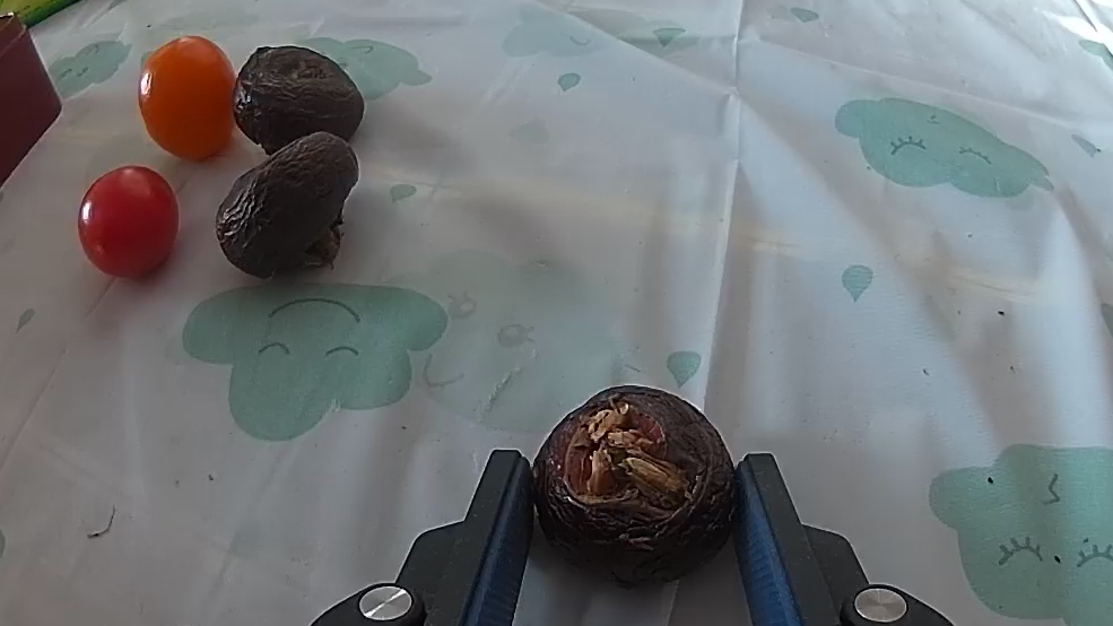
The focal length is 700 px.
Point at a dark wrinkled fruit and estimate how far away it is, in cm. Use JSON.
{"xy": [634, 500], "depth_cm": 10.6}
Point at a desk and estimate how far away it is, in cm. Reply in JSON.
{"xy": [852, 93], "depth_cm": 21.2}
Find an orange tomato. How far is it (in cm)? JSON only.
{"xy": [188, 95], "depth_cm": 17.3}
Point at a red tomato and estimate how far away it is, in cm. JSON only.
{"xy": [129, 219], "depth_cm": 14.7}
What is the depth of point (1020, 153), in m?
0.197
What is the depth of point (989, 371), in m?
0.144
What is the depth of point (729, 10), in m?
0.248
